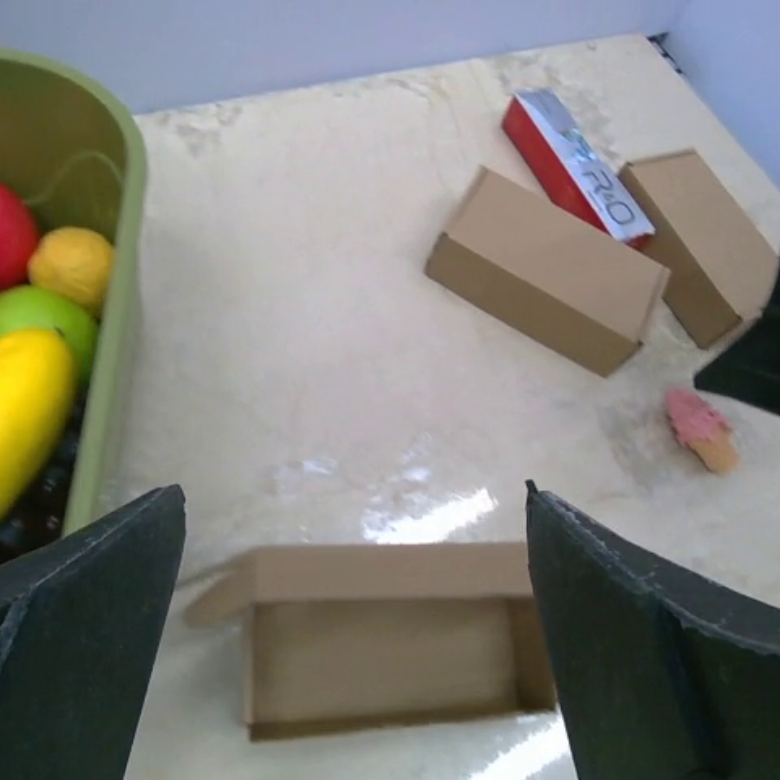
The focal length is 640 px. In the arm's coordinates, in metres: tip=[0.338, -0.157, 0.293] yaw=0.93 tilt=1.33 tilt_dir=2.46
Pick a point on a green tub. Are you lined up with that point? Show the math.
Green tub: pixel (13, 117)
Spot straight below the gripper: (282, 640)
Error right in the picture: about -0.180 m
Error up in the picture: about 0.260 m
Picture right, in the arm's axes = (cos(yaw), sin(yaw)) = (cos(0.93), sin(0.93)) = (0.598, 0.802)
Picture up, in the arm's axes = (-sin(yaw), cos(yaw)) = (-0.802, 0.598)
Move = error right * picture right + error up * picture up = -0.180 * (0.598, 0.802) + 0.260 * (-0.802, 0.598) = (-0.316, 0.011) m
Goal = tip + move = (0.338, -0.157) + (-0.316, 0.011) = (0.022, -0.146) m
Length of the move = sqrt((-0.316)^2 + 0.011^2) = 0.316 m
Lined up (within 0.02 m)? 0.316 >= 0.02, so no
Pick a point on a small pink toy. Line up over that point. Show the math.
Small pink toy: pixel (699, 426)
Spot straight below the gripper: (282, 640)
Error right in the picture: about 0.310 m
Error up in the picture: about 0.161 m
Picture right, in the arm's axes = (cos(yaw), sin(yaw)) = (cos(0.93), sin(0.93)) = (0.598, 0.802)
Picture up, in the arm's axes = (-sin(yaw), cos(yaw)) = (-0.802, 0.598)
Move = error right * picture right + error up * picture up = 0.310 * (0.598, 0.802) + 0.161 * (-0.802, 0.598) = (0.056, 0.345) m
Goal = tip + move = (0.338, -0.157) + (0.056, 0.345) = (0.394, 0.188) m
Length of the move = sqrt(0.056^2 + 0.345^2) = 0.350 m
Lined up before moving (within 0.02 m)? 0.350 >= 0.02, so no
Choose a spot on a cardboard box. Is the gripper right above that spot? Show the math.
Cardboard box: pixel (515, 255)
Spot straight below the gripper: (282, 640)
Error right in the picture: about 0.159 m
Error up in the picture: about 0.284 m
Picture right, in the arm's axes = (cos(yaw), sin(yaw)) = (cos(0.93), sin(0.93)) = (0.598, 0.802)
Picture up, in the arm's axes = (-sin(yaw), cos(yaw)) = (-0.802, 0.598)
Move = error right * picture right + error up * picture up = 0.159 * (0.598, 0.802) + 0.284 * (-0.802, 0.598) = (-0.133, 0.297) m
Goal = tip + move = (0.338, -0.157) + (-0.133, 0.297) = (0.205, 0.140) m
Length of the move = sqrt((-0.133)^2 + 0.297^2) = 0.325 m
Lined up (within 0.02 m)? 0.325 >= 0.02, so no
